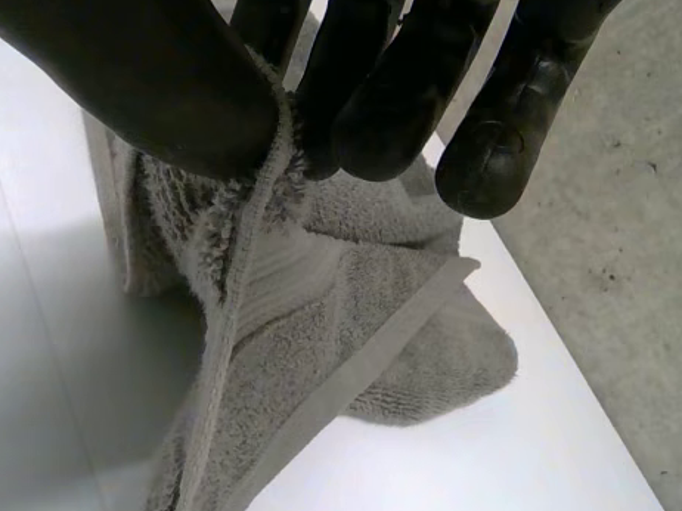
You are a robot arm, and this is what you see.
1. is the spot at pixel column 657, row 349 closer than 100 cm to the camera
yes
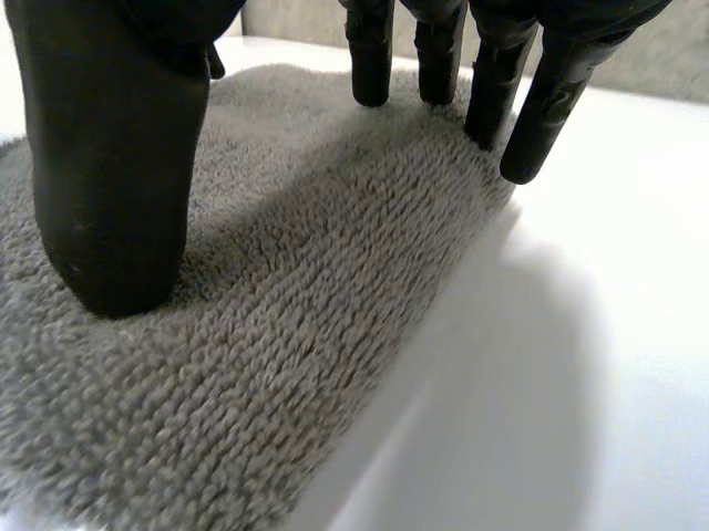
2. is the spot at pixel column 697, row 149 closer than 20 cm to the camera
no
